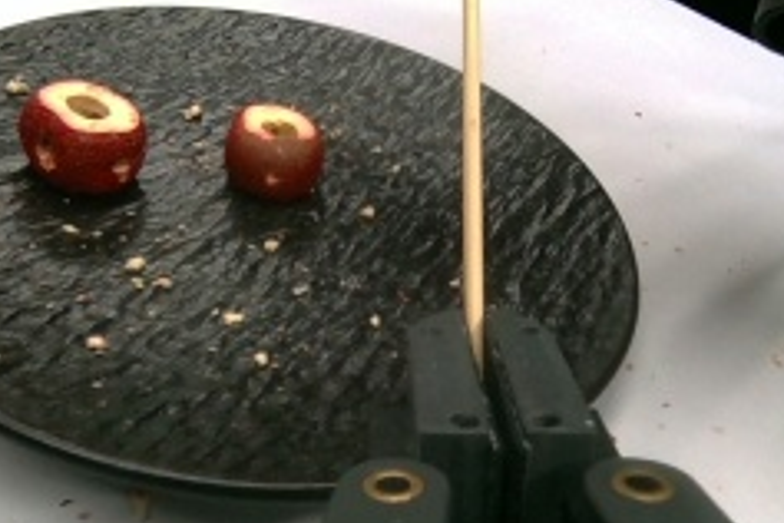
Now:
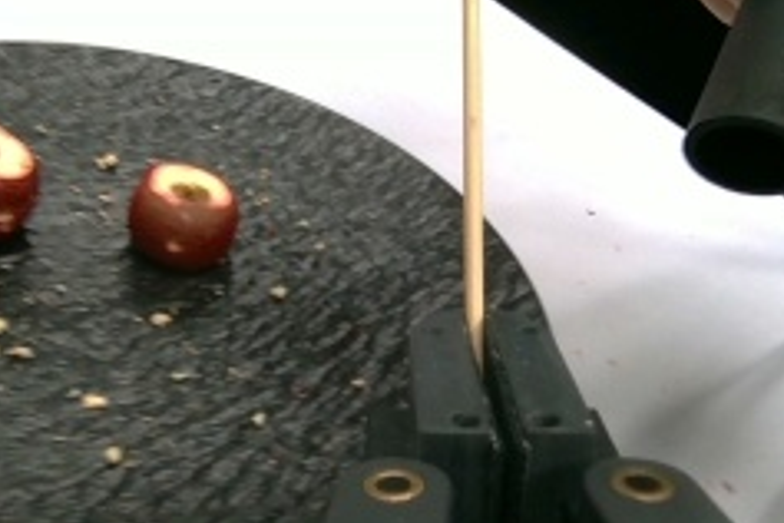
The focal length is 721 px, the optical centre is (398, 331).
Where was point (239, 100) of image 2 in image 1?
[298, 42]
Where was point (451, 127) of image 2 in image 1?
[501, 41]
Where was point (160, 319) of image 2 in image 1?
[271, 245]
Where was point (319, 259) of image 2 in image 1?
[397, 180]
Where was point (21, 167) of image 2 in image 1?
[130, 121]
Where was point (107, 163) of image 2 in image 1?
[192, 114]
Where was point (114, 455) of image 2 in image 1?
[261, 359]
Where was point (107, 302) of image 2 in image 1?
[222, 235]
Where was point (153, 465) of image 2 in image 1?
[295, 365]
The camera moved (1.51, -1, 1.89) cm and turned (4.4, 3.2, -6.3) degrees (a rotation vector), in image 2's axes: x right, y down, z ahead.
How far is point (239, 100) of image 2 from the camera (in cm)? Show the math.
In image 1: (298, 42)
Lens distortion: small
Corrected for the turn = (298, 42) rotated by (-4.4, -3.2, 6.3) degrees = (289, 91)
Shift in x = 289 - 239 = 50 px
Pixels from centre = 289 - 398 = -109 px
Depth = (focal length × move right - pixels from centre × move ahead) / shift = (721 × 1.51 - (-109) × 1.89) / 50 = (1088.71 - (-206.01)) / 50 = 1294.72 / 50 = 25.9 cm
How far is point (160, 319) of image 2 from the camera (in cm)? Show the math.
In image 1: (271, 245)
Lens distortion: small
Corrected for the turn = (271, 245) rotated by (-4.4, -3.2, 6.3) degrees = (237, 284)
Shift in x = 237 - 160 = 77 px
Pixels from centre = 237 - 398 = -161 px
Depth = (focal length × move right - pixels from centre × move ahead) / shift = (721 × 1.51 - (-161) × 1.89) / 77 = (1088.71 - (-304.29)) / 77 = 1393 / 77 = 18.1 cm
